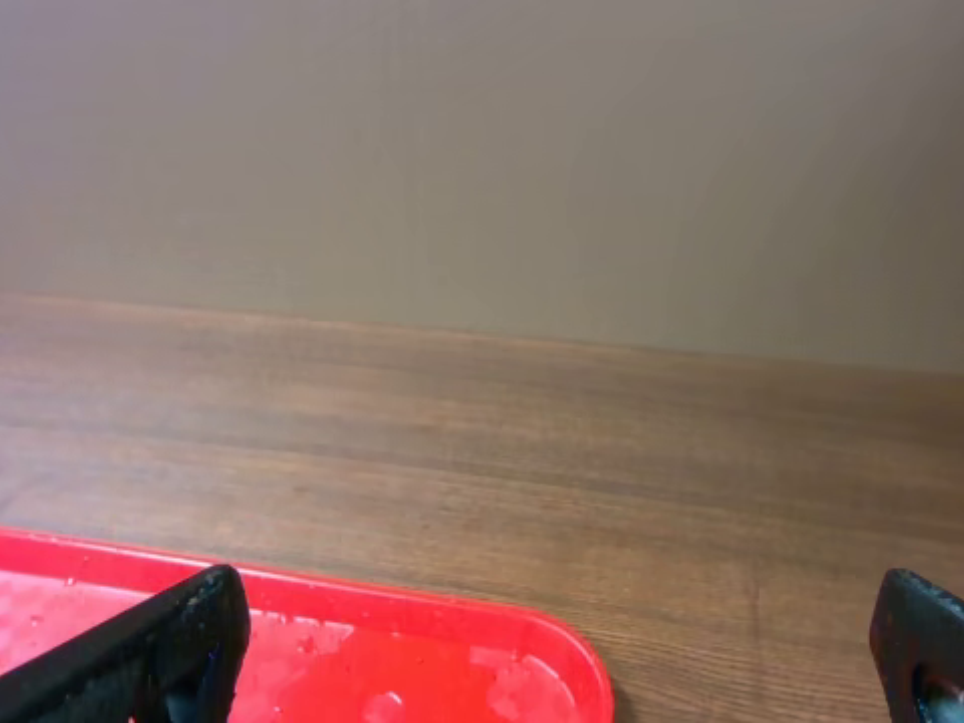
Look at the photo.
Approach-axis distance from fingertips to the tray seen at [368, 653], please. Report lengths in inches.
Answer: 5.6
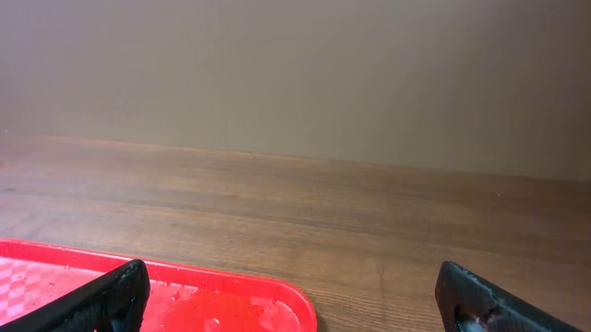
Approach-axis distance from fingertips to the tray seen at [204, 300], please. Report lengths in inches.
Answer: 5.6
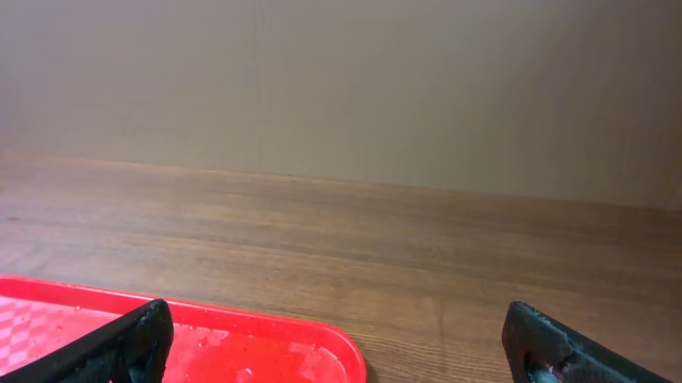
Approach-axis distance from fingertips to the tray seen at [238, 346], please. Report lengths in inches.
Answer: 5.6
